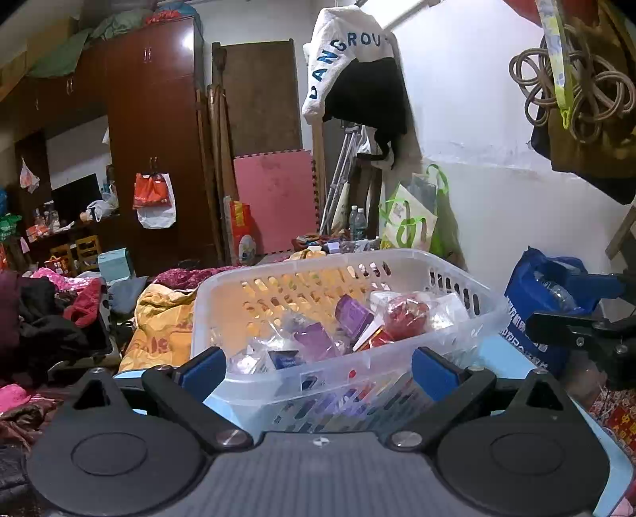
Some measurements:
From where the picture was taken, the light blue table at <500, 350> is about 0.37 metres away.
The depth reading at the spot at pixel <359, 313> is 0.33 metres.
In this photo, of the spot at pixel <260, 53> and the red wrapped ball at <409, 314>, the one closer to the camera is the red wrapped ball at <409, 314>.
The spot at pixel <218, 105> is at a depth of 2.17 metres.
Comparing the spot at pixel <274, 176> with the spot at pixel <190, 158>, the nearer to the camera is the spot at pixel <190, 158>.
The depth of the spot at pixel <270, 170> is 2.54 metres.
